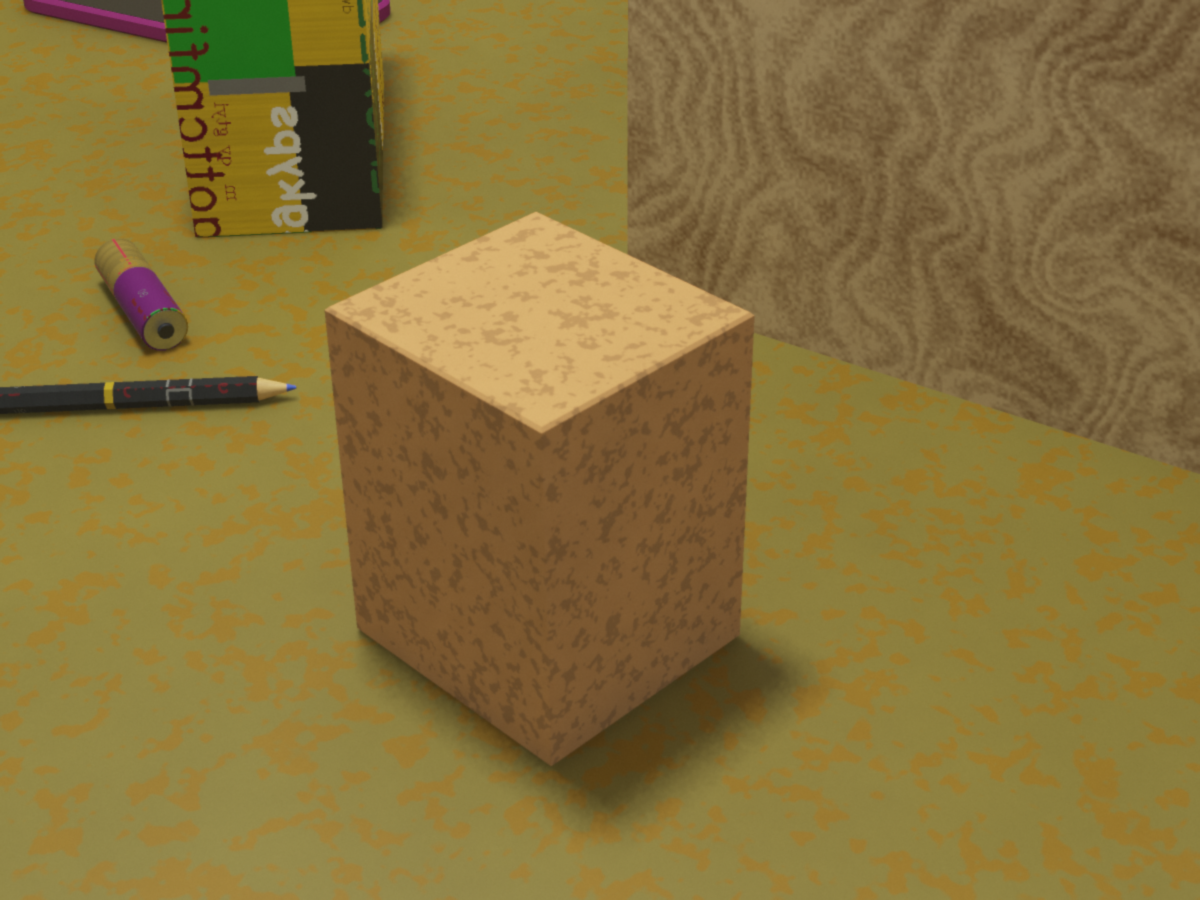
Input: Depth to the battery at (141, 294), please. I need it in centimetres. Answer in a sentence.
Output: The battery at (141, 294) sits 56.9 cm from the camera.
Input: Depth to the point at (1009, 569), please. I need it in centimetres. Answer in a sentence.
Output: The point at (1009, 569) sits 48.0 cm from the camera.
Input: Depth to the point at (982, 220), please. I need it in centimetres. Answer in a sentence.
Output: The point at (982, 220) sits 51.3 cm from the camera.
